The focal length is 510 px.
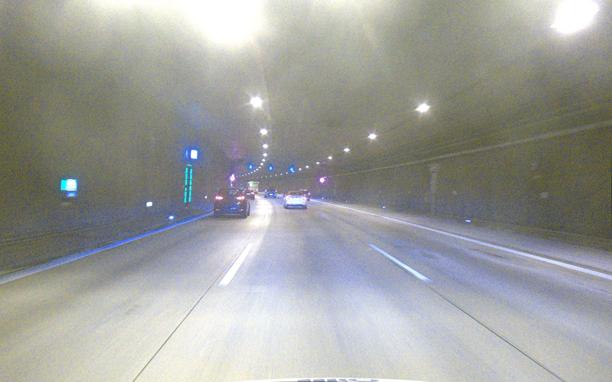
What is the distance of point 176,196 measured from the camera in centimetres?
2973

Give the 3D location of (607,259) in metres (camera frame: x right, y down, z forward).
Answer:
(6.95, 1.61, 12.07)

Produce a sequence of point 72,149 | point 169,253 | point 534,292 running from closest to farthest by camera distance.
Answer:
point 534,292 < point 169,253 < point 72,149

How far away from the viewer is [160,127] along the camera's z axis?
25.1m

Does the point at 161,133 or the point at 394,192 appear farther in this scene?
the point at 394,192

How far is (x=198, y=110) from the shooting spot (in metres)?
25.9

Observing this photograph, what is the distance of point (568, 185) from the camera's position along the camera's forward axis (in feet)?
59.7

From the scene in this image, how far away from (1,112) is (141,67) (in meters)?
6.26

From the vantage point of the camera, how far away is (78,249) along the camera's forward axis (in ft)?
42.0

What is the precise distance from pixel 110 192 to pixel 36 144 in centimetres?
538

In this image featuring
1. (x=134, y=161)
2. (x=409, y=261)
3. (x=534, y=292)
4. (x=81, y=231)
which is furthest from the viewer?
(x=134, y=161)

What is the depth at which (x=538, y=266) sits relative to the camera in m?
10.8

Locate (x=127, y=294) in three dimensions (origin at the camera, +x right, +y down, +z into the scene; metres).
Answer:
(-2.67, 1.49, 7.52)

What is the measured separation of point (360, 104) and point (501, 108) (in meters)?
5.69

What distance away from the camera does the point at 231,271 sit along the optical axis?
31.9ft

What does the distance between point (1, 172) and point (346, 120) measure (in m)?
18.2

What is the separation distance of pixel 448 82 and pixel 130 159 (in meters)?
12.3

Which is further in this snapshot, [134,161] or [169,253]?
[134,161]

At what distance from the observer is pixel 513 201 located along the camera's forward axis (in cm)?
2242

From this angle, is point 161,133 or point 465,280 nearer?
point 465,280

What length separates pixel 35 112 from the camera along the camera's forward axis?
41.1ft

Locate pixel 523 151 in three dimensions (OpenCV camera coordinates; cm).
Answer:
(896, -148, 2170)

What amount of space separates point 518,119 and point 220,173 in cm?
3857
